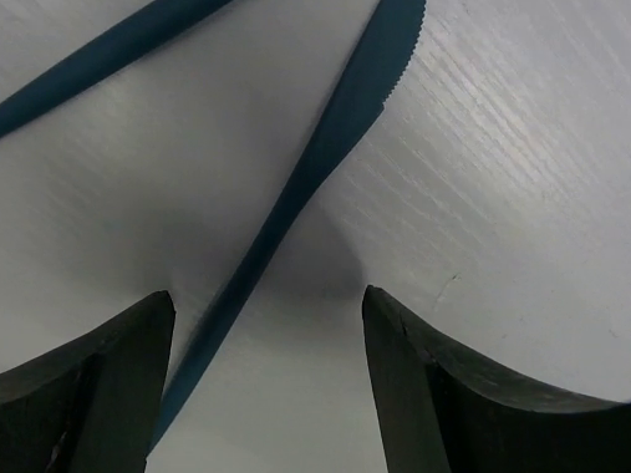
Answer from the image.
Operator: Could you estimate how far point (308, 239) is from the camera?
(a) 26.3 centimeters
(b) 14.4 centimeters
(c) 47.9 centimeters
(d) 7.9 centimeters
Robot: (b)
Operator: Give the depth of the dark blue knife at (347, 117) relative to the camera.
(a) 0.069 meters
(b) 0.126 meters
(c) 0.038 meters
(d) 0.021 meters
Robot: (b)
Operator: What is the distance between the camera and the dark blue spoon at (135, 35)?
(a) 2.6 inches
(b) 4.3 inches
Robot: (b)
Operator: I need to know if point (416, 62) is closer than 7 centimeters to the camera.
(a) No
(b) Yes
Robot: (a)
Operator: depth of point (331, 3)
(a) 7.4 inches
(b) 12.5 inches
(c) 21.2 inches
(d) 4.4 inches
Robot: (d)
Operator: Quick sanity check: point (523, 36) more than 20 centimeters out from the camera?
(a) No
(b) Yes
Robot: (a)
